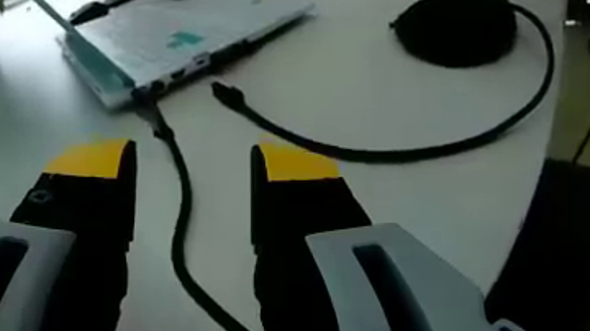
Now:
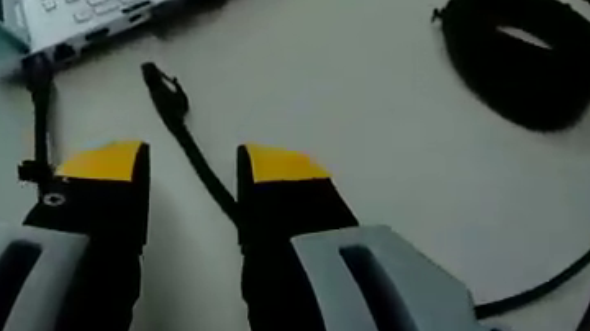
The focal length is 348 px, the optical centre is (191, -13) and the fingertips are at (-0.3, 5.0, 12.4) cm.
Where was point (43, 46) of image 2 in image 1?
[142, 83]
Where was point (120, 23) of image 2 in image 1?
[191, 66]
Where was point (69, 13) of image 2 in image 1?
[153, 66]
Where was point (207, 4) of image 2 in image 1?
[243, 53]
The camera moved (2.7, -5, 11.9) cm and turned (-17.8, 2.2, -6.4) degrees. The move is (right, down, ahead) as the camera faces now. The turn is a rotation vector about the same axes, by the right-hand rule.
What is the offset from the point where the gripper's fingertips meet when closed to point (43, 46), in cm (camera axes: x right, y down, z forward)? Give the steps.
Same point in image 1: (142, 83)
Lens distortion: too large to triangulate
Depth ≈ 18.7 cm
Right of the camera ≈ -8.6 cm
Down from the camera ≈ 3.4 cm
Offset = (right, down, depth) − fingertips = (-8.6, 3.4, 18.7) − (-0.3, 5.0, 12.4) = (-8.3, -1.6, 6.3) cm
If I closed now, would that point be between the fingertips? no
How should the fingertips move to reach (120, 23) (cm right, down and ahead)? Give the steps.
Same point in image 1: (191, 66)
Lens distortion: small
Without the rotation = (191, 66) rotated by (17.8, -2.2, 6.4) degrees = (175, -45)
Parallax in y = -45 − 23 = -68 px
Pixels from centre = -45 − (-13) = -32 px
Depth = (focal length × move down − pixels from centre × move ahead) / parallax = (348 × (-5) − (-32) × 11.9) / (-68) = (-1740 − (-380.8)) / (-68) = -1359.2 / (-68) = 20.0 cm
Right of the camera = (x − centre x) × depth / focal length = (120 − 191) × 20.0 / 348 = -4.1 cm
Down from the camera = (y − centre y) × depth / focal length = (23 − (-13)) × 20.0 / 348 = 2.1 cm
Offset = (right, down, depth) − fingertips = (-4.1, 2.1, 20.0) − (-0.3, 5.0, 12.4) = (-3.8, -2.9, 7.6) cm
If I closed now, would that point be between the fingertips? no
